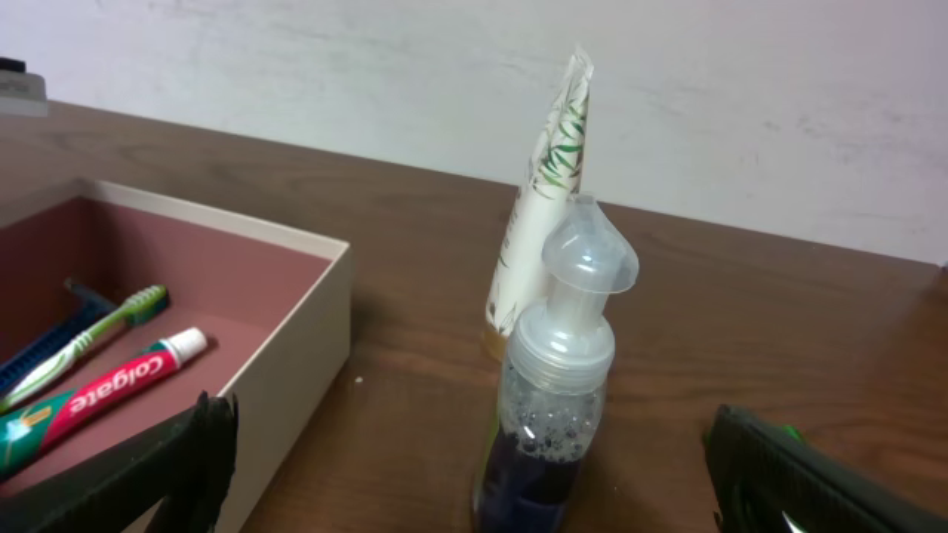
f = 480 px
> Please state whether the red Colgate toothpaste tube at 34,427 is down or up from the toothbrush at 145,302 in the image frame.
Down.
> Which side of the image should the red Colgate toothpaste tube at 34,427 move toward to become horizontally centred?
Right.
> Which way along the left-right axis of the frame is the toothbrush at 145,302 from the hand?
Left.
